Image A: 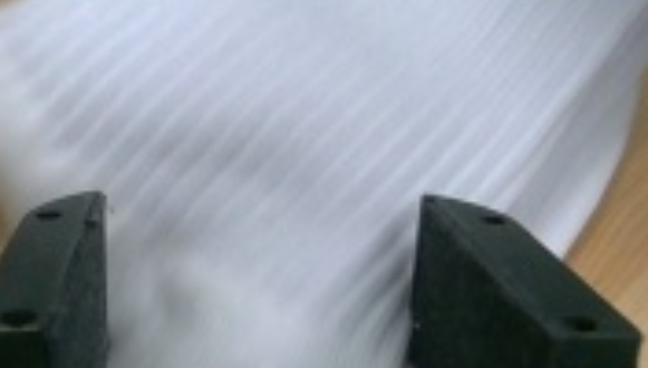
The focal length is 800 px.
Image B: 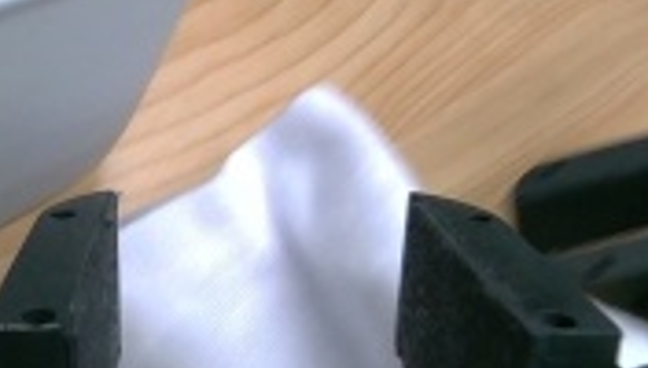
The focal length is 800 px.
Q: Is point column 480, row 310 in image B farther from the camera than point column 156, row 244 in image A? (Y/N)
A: N.
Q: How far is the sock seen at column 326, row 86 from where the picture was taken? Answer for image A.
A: Approximately 16.9 cm.
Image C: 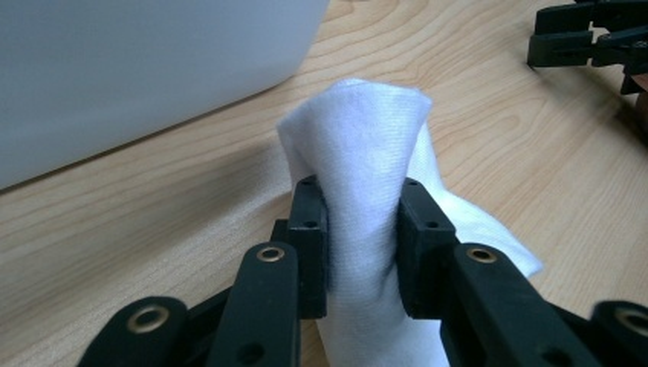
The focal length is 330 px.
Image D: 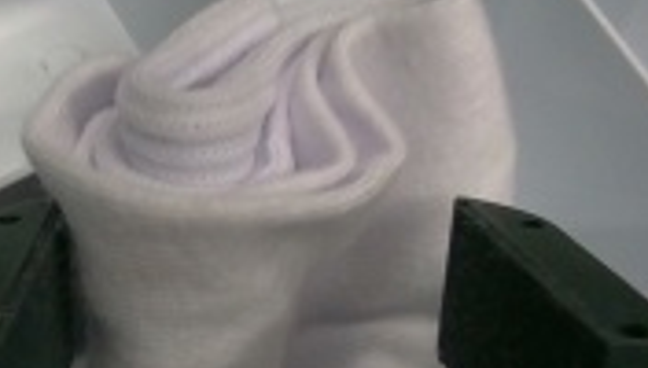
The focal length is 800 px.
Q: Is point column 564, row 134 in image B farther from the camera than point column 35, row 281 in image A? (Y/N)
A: Y.
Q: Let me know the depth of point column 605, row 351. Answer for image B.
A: Approximately 7.9 cm.
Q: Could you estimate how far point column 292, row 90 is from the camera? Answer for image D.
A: Approximately 13.1 cm.
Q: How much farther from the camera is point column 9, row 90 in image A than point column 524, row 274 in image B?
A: 6.3 cm.
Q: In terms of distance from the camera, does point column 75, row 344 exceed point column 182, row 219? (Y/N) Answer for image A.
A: N.
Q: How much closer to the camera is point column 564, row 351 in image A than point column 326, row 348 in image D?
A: 7.2 cm.
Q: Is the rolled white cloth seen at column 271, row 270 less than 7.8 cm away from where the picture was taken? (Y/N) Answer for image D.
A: N.
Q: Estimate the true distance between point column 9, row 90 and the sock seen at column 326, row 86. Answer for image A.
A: Approximately 6.5 cm.
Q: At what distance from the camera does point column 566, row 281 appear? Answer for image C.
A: Approximately 24.0 cm.
